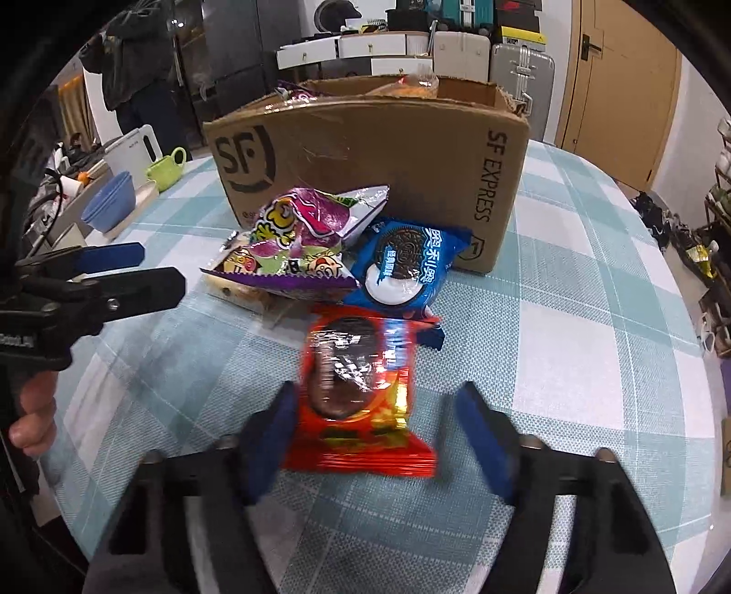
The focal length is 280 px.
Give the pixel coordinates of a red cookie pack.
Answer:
(357, 393)

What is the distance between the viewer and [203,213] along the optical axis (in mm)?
252

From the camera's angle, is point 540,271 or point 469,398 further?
point 540,271

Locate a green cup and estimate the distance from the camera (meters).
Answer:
[167,167], 0.529 meters

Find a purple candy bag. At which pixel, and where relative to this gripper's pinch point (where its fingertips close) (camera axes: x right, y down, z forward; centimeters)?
(297, 229), offset (-3.8, -7.6, -1.0)

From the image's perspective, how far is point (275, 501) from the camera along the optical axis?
9.8cm

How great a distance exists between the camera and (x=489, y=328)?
14.8 centimetres

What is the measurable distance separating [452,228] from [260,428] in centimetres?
13.4

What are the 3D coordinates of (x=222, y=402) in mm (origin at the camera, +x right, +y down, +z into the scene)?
(-83, 45, 127)

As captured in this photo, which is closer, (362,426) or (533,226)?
(362,426)

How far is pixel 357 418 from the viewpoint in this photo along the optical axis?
0.099 metres

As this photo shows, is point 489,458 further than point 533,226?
No

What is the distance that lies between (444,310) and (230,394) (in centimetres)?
12.7

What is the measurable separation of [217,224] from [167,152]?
1286 mm

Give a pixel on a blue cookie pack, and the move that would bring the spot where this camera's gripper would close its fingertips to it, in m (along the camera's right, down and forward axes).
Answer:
(402, 265), offset (0.010, -0.062, 0.007)

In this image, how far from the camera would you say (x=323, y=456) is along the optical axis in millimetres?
103

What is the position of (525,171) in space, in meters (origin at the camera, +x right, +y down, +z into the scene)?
(0.181, -0.180, 0.279)

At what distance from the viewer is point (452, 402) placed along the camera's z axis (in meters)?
0.125

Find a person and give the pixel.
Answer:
[133, 55]

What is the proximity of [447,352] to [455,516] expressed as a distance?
0.081 meters

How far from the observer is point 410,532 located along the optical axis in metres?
0.090

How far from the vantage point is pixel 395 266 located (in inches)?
5.36
